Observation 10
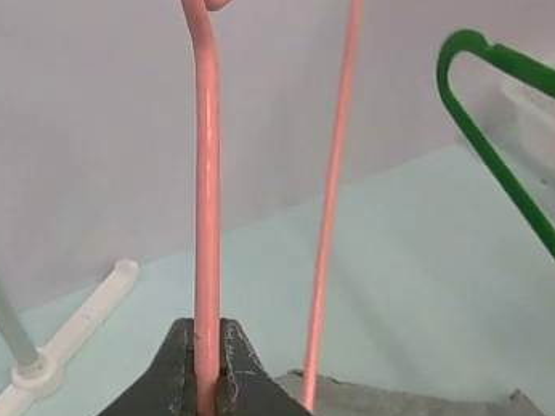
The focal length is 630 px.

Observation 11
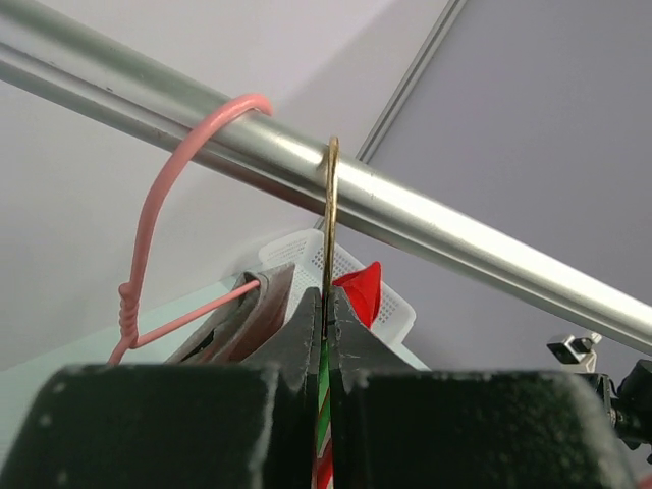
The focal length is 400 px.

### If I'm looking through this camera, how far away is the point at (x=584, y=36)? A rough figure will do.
733 millimeters.

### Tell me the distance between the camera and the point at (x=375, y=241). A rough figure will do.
1064 millimeters.

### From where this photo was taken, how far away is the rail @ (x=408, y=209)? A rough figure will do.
119 millimeters.

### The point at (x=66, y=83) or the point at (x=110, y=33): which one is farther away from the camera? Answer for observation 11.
The point at (x=110, y=33).

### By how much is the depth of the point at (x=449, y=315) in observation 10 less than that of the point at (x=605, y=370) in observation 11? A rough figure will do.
136 millimeters.

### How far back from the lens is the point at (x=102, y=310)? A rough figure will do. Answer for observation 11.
610 millimeters.

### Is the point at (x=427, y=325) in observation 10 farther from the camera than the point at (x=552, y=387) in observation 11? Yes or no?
Yes.

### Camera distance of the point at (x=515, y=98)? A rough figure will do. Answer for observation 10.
841 millimeters.

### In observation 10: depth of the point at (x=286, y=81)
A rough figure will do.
757 millimeters.

